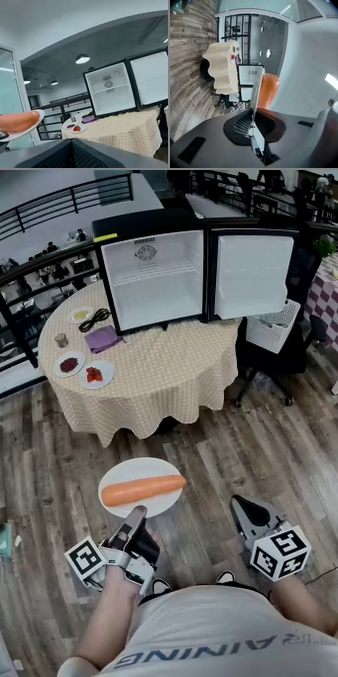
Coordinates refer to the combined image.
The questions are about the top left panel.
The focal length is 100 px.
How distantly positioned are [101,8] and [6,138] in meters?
2.122

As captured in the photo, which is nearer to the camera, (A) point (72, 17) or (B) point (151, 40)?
(A) point (72, 17)

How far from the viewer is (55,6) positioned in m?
1.769

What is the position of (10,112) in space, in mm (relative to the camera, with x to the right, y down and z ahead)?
(-1435, 532, 1567)

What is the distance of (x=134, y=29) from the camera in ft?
9.591

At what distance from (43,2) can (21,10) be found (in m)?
0.520

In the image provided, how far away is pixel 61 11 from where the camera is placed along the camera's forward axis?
1.749 m

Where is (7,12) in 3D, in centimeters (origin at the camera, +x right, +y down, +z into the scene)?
(-160.2, -162.8, 154.4)

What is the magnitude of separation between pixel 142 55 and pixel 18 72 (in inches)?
81.64

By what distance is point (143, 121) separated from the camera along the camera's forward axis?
58.3 cm

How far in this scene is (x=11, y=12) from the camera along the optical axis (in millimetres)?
1597

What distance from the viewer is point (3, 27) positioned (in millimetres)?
1660

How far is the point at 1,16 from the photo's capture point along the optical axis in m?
1.541

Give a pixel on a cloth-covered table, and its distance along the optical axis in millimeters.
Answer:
[125,129], 547 millimeters

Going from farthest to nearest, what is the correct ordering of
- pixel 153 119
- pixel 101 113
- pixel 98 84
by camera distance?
pixel 98 84 > pixel 101 113 > pixel 153 119

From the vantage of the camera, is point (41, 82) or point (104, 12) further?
point (41, 82)

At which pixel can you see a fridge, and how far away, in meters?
(110, 88), 1.029 meters

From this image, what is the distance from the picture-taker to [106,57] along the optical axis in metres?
3.856

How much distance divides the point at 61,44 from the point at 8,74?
123.8cm

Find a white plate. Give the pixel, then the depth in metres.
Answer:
(22, 134), 0.166 metres
